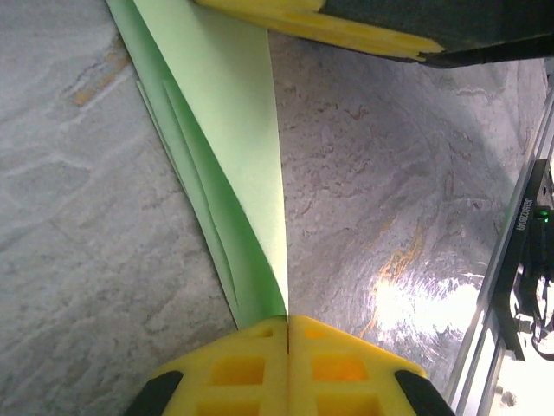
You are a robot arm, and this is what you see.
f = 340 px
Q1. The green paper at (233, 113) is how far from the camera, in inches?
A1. approx. 3.6 inches

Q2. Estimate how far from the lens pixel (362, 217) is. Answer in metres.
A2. approx. 0.131 metres

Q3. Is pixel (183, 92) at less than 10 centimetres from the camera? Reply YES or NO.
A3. YES

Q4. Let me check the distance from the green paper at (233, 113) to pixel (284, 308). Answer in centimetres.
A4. approx. 5.6 centimetres

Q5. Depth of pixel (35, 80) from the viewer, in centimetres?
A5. approx. 6.2 centimetres

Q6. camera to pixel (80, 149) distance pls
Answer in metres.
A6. approx. 0.067 metres

